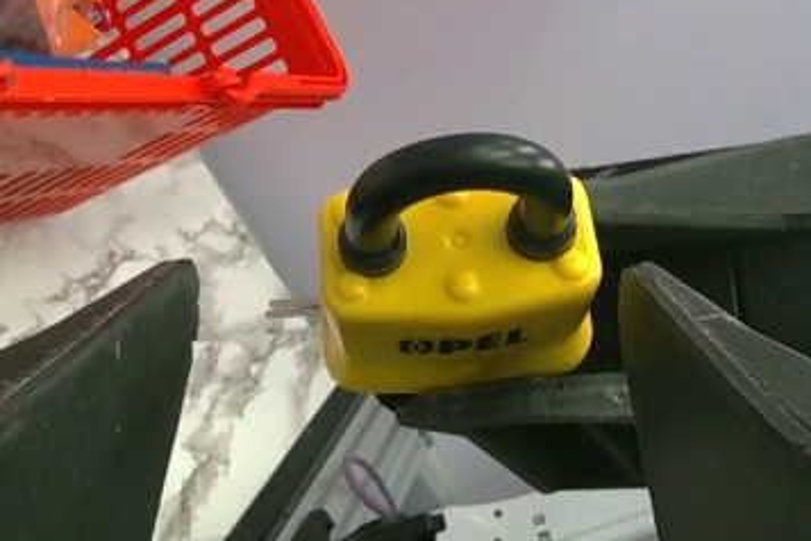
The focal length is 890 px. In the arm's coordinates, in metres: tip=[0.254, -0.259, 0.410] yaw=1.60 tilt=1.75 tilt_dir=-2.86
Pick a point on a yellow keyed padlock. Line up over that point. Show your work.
Yellow keyed padlock: at (460, 248)
Where the gripper would land: (404, 282)
Gap right in the image ≈ -0.004 m
Gap up in the image ≈ -0.007 m (measured in the arm's xy plane; from this camera angle, the point appears above the landing spot)
Image right, in the arm's axes = (cos(yaw), sin(yaw)) = (cos(1.60), sin(1.60)) = (-0.029, 1.000)
Image up, in the arm's axes = (-sin(yaw), cos(yaw)) = (-1.000, -0.029)
Move = gap right × image right + gap up × image up = -0.004 × (-0.029, 1.000) + (-0.007) × (-1.000, -0.029) = (0.007, -0.004) m
Target = tip + move = (0.254, -0.259) + (0.007, -0.004) = (0.261, -0.263) m
Length of the move = √(0.007² + (-0.004)²) = 0.008 m
Lined up already (within 0.02 m)? 0.008 < 0.02, so yes
